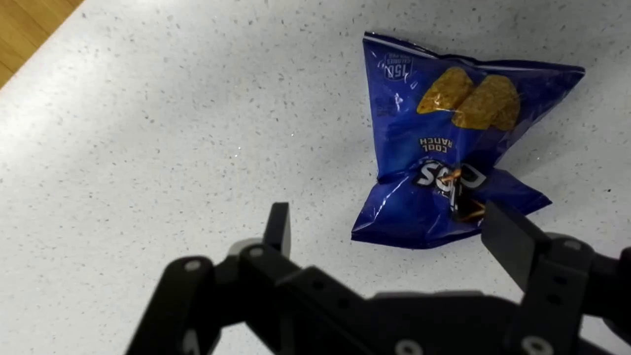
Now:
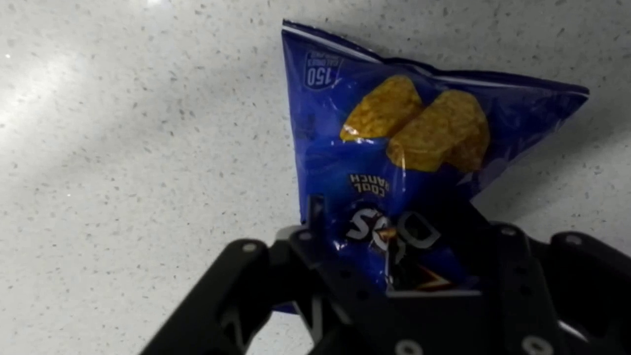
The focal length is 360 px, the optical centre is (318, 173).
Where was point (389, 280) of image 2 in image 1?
[454, 208]
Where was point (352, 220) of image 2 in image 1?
[421, 171]
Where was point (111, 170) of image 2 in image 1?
[229, 150]
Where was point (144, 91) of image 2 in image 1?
[259, 89]
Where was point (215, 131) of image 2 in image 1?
[309, 115]
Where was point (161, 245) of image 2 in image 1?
[262, 207]
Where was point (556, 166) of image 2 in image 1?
[562, 127]
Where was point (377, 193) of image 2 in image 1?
[440, 150]
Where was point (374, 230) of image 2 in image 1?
[437, 178]
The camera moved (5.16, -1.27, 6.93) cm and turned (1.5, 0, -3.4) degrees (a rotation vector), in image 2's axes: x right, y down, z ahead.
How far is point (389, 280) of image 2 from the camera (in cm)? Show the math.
Same point in image 1: (454, 208)
Lens distortion: small
With the camera's turn undone = (454, 208) rotated by (-1.5, 0, 3.4) degrees = (452, 226)
Parallax in x = 452 - 389 = 63 px
Pixels from centre = 452 - 318 = 134 px
Depth = (focal length * move right - pixels from centre * move ahead) / parallax = (360 * 5.16 - 134 * 6.93) / 63 = (1857.6 - 928.62) / 63 = 928.98 / 63 = 14.7 cm
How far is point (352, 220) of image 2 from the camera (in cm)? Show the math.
Same point in image 1: (421, 171)
Lens distortion: small
With the camera's turn undone = (421, 171) rotated by (-1.5, 0, 3.4) degrees = (421, 187)
Parallax in x = 421 - 352 = 69 px
Pixels from centre = 421 - 318 = 103 px
Depth = (focal length * move right - pixels from centre * move ahead) / parallax = (360 * 5.16 - 103 * 6.93) / 69 = (1857.6 - 713.79) / 69 = 1143.81 / 69 = 16.6 cm
